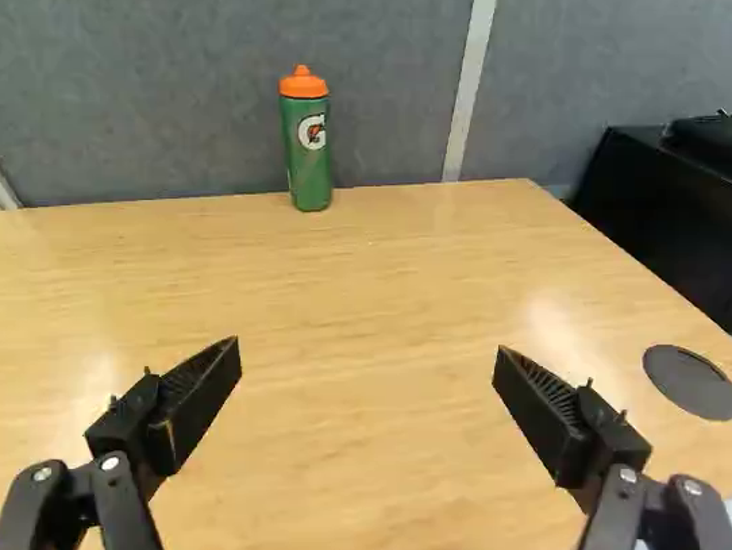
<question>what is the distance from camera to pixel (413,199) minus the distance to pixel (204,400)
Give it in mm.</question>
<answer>492 mm</answer>
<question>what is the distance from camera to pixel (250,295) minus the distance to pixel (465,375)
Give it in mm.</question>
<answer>82 mm</answer>
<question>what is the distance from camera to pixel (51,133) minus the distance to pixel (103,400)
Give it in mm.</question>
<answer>220 mm</answer>
